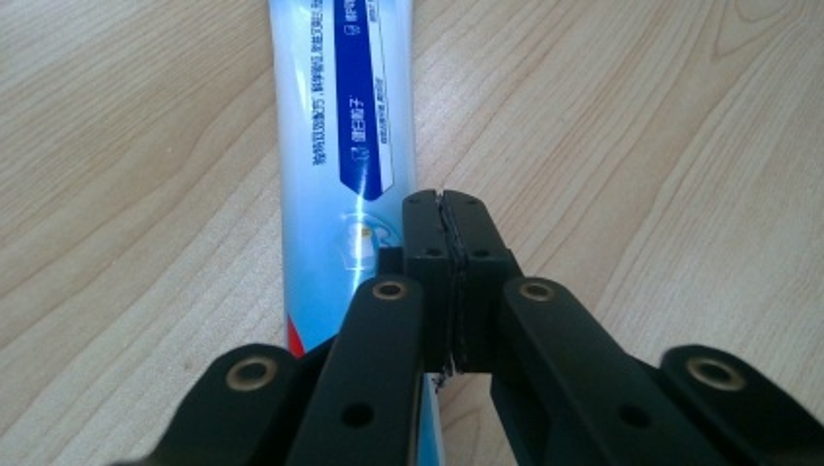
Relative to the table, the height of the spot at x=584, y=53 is 0.0 centimeters.
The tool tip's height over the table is 3.0 centimeters.
